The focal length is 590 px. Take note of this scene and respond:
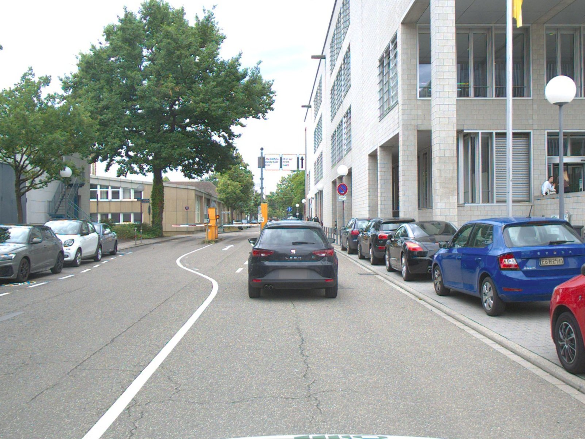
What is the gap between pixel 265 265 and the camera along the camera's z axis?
35.0ft

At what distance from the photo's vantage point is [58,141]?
2737 centimetres

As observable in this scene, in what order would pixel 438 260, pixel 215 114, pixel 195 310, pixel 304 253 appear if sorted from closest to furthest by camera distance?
pixel 195 310 < pixel 304 253 < pixel 438 260 < pixel 215 114

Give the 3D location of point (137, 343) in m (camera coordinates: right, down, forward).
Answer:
(-1.90, 1.45, 7.33)

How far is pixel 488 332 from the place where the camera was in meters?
7.98

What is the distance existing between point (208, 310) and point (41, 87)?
76.8ft

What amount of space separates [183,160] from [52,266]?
121 ft

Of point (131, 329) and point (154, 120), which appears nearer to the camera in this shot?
point (131, 329)

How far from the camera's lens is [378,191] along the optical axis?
33.6 metres

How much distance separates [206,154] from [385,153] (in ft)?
83.1

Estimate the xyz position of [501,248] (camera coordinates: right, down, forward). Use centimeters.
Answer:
(321, 42, 897)

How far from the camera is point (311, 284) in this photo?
10605mm

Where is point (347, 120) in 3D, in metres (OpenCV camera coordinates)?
(4.11, -7.11, 44.32)

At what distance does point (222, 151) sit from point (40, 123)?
77.2 ft

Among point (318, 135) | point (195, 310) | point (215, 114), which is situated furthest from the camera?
point (318, 135)

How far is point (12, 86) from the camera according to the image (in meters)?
27.7

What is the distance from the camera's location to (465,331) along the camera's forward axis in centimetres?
811

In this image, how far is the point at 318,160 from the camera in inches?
2870

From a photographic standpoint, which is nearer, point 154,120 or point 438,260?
point 438,260

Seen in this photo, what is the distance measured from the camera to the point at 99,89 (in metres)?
44.8

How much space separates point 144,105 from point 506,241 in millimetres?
35928

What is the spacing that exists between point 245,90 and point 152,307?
37.6 m

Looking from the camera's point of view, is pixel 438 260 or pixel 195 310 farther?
pixel 438 260
